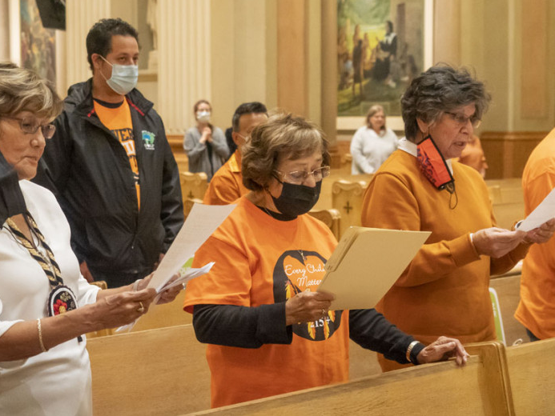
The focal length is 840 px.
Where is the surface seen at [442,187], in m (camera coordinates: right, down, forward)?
(0.53, -0.07, 2.72)

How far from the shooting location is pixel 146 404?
2.87 m

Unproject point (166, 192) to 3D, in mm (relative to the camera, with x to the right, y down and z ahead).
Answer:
(-491, -70, 3761)

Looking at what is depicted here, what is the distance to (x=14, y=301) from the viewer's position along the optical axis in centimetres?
184

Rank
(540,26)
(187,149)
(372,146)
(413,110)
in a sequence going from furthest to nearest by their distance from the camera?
(540,26), (372,146), (187,149), (413,110)

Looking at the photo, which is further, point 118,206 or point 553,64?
point 553,64

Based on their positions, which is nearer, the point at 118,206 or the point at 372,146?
the point at 118,206

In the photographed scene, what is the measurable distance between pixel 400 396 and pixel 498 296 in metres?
2.25

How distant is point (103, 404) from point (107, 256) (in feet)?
2.86

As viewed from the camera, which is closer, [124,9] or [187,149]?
[187,149]

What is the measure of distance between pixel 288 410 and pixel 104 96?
2.05m

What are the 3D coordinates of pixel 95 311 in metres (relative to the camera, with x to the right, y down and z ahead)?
(-0.37, 0.21, 1.74)

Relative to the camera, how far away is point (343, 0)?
13.5m

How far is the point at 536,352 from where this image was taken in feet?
8.08

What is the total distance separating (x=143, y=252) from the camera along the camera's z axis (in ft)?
11.8

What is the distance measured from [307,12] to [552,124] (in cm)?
418

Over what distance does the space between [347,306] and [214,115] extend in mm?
8151

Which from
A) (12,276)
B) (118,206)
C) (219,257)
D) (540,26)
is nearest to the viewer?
(12,276)

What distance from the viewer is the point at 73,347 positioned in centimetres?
196

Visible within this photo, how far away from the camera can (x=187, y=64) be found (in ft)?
32.7

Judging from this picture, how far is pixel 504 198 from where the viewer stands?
25.0 ft

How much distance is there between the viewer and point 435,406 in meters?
2.21

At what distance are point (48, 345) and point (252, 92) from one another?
9.01 meters
